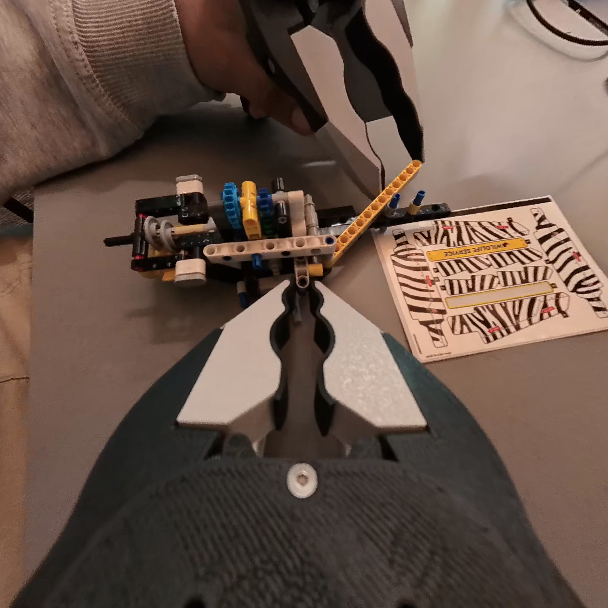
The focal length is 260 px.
Point (135, 585) has a depth from the camera of four centimetres.
The nearer to the camera, of the zebra-striped sticker sheet at (493, 280) and the partly built lego model at (250, 230), is the partly built lego model.
The distance from the camera to the small grey connector at (300, 275) comes out to fifteen centimetres.
Relative to the camera, the long yellow holed beam at (378, 204) sits at a depth of seventeen centimetres.
